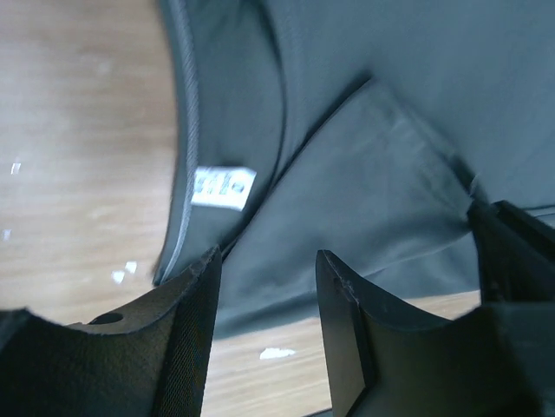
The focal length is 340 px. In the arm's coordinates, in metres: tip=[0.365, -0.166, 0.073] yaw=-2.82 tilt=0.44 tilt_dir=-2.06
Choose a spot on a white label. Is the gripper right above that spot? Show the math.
White label: at (220, 187)
Spot straight below the gripper: (240, 194)
Error right in the image ≈ -0.011 m
Error up in the image ≈ 0.006 m
Image right, in the arm's axes = (cos(yaw), sin(yaw)) = (cos(-2.82), sin(-2.82)) = (-0.949, -0.316)
Image up, in the arm's axes = (-sin(yaw), cos(yaw)) = (0.316, -0.949)
Move = error right * image right + error up * image up = -0.011 * (-0.949, -0.316) + 0.006 * (0.316, -0.949) = (0.012, -0.002) m
New position = tip + move = (0.365, -0.166) + (0.012, -0.002) = (0.377, -0.168) m
Length of the move = sqrt(0.012^2 + (-0.002)^2) = 0.012 m
Lined up (within 0.02 m)? 0.012 < 0.02, so yes
